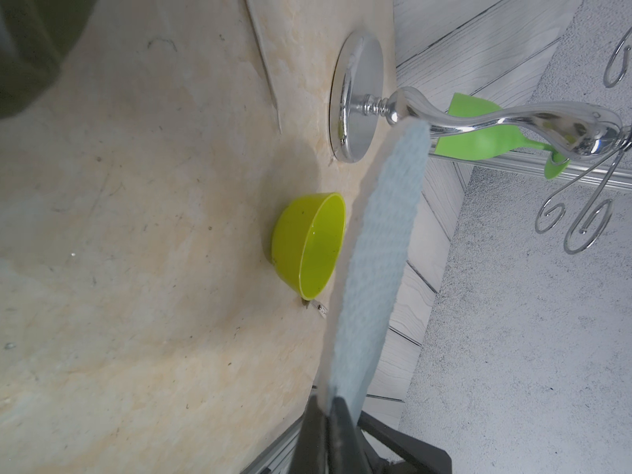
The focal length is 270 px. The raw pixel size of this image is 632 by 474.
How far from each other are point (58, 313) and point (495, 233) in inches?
33.73

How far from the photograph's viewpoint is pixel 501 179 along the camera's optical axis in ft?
2.36

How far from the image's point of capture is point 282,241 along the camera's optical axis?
10.31 inches

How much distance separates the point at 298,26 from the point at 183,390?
0.32m

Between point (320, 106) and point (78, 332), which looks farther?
point (320, 106)

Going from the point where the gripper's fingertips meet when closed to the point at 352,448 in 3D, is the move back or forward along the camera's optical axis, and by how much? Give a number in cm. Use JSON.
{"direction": "back", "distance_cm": 2.9}

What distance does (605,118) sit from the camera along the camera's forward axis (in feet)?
0.87

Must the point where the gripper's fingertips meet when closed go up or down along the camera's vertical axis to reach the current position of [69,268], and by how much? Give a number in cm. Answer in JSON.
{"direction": "up", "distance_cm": 4.0}

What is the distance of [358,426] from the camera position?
0.555 feet

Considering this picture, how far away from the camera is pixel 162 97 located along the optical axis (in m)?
0.15

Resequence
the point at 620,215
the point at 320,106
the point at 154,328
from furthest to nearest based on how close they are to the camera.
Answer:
the point at 620,215 > the point at 320,106 > the point at 154,328

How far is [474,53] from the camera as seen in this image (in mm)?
486

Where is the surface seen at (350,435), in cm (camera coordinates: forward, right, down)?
(6.9, 0.9, 5.0)

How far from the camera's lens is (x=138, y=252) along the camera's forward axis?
157mm

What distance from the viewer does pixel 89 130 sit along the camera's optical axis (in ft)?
0.40

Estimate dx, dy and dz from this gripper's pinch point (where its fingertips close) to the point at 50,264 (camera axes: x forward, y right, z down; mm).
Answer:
(27, -121, -42)

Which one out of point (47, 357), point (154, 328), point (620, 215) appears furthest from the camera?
point (620, 215)

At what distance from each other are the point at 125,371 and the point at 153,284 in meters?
0.06

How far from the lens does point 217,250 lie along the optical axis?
220 mm

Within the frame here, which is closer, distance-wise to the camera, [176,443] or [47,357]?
[47,357]

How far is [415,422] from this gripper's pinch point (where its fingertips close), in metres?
0.89

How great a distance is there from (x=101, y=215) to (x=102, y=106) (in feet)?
0.16

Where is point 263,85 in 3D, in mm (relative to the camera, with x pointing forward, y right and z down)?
(219, -43, -114)

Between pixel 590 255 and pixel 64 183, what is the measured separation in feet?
3.02

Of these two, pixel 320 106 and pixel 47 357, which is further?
pixel 320 106

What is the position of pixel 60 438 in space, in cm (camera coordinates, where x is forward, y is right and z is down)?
(14.1, -14.1, 10.4)

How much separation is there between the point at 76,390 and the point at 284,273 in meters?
0.17
